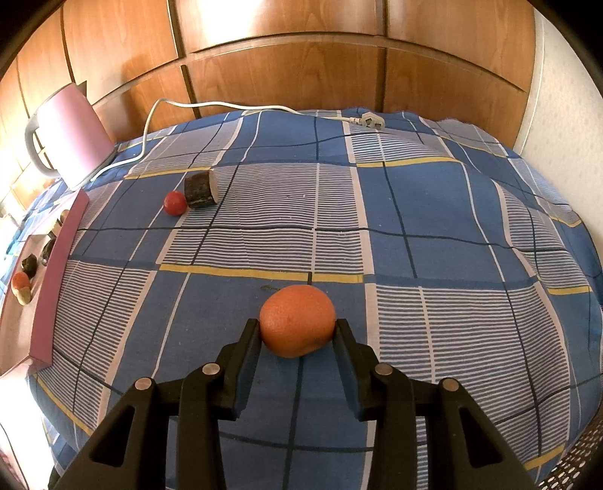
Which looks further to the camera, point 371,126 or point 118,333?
point 371,126

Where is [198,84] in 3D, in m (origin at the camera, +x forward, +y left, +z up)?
(0.341, 0.203, 0.369)

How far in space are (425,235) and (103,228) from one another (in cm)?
35.3

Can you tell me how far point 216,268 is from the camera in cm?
16.7

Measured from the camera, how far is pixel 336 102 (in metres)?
0.368

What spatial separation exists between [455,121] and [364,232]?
416mm

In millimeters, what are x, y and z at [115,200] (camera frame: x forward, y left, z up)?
(243, 256, 88)

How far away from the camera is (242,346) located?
0.090 meters

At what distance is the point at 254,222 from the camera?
0.641ft

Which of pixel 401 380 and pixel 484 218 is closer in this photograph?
pixel 401 380

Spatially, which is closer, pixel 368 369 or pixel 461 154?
pixel 368 369

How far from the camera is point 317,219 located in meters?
0.192

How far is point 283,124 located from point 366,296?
273 millimetres

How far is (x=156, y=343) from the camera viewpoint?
0.425 feet

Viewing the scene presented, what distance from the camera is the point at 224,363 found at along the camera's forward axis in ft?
0.264

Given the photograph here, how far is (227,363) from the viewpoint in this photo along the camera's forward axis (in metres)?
0.080

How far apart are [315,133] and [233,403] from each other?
0.988ft
